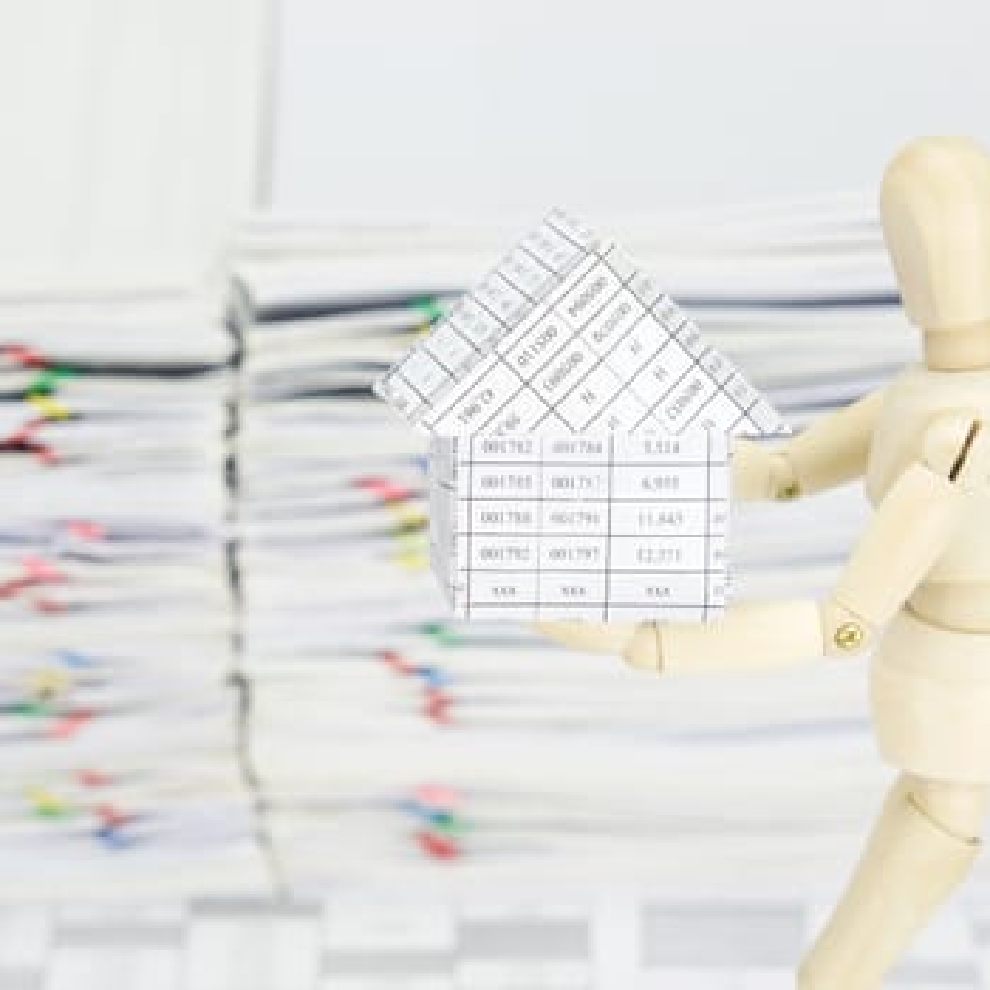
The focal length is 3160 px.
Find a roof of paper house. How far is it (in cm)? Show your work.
Pixel: (569, 352)
Opposite edges: (414, 346), (779, 414)
Span in the image = sqrt((779 - 414)**2 + (414 - 346)**2) = 371 px
Physical span ~ 7.3 cm
Distance from the camera = focal length * physical span / span in the image = 3160 * 7.3 / 371 = 62.2 cm
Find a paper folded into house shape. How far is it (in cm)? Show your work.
Pixel: (575, 439)
Opposite edges: (524, 239), (623, 620)
Span in the image = sqrt((623 - 524)**2 + (620 - 239)**2) = 394 px
Physical span ~ 7.8 cm
Distance from the camera = focal length * physical span / span in the image = 3160 * 7.8 / 394 = 62.6 cm
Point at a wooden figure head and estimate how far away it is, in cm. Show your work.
Pixel: (946, 233)
Opposite edges: (934, 140), (960, 326)
Span in the image = sqrt((960 - 934)**2 + (326 - 140)**2) = 188 px
Physical span ~ 3.7 cm
Distance from the camera = focal length * physical span / span in the image = 3160 * 3.7 / 188 = 62.2 cm
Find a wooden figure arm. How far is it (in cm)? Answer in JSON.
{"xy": [852, 595], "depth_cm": 63.8}
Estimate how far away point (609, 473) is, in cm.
62.1
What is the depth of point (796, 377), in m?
0.835
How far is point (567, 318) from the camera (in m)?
0.621
